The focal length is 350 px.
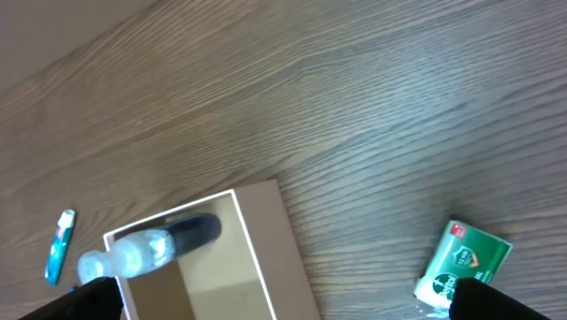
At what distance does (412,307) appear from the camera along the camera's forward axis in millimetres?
370

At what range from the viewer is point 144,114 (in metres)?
0.497

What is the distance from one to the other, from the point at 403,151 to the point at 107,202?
17.16 inches

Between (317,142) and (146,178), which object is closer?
(317,142)

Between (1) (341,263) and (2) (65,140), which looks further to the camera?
(2) (65,140)

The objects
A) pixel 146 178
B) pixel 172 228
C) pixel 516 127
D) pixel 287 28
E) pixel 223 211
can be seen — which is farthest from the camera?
pixel 146 178

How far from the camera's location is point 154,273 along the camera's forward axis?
438mm

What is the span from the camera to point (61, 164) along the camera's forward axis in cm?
56.6

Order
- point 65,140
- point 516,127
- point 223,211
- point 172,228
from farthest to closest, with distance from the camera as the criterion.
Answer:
point 65,140, point 223,211, point 172,228, point 516,127

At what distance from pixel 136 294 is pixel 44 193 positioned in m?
0.314

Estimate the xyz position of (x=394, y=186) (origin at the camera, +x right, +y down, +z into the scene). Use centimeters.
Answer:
(11.9, 2.8, 37.2)

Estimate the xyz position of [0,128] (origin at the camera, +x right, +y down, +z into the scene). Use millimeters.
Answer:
(-512, -57, 621)

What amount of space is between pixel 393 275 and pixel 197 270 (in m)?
0.258

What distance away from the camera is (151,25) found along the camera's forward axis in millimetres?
484

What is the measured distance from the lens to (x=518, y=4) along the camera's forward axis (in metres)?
0.325

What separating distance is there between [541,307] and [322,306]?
21.9 centimetres

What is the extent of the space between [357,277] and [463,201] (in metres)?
0.140

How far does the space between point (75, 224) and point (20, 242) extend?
0.500 ft

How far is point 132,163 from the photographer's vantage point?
1.669 feet

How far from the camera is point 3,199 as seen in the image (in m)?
0.628

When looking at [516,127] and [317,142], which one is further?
[317,142]

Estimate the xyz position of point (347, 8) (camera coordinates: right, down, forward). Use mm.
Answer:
(70, -165, 384)

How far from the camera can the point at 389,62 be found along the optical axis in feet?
1.213
